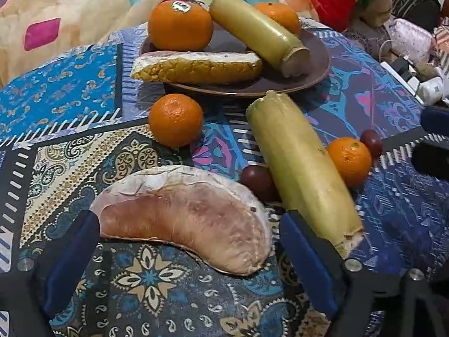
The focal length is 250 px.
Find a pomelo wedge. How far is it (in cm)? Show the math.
Pixel: (189, 225)
Opposite edges: (175, 245), (198, 168)
Span in the image = √((198 - 175)² + (245 - 168)²) = 80 px
Actual span ≈ 4.2 cm
Distance from the camera = focal length · actual span / span in the image = 250 · 4.2 / 80 = 13.1 cm
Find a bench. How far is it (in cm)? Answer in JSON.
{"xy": [59, 168], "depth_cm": 17.0}
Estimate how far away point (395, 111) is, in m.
0.185
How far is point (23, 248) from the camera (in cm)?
12.5
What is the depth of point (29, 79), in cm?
25.7
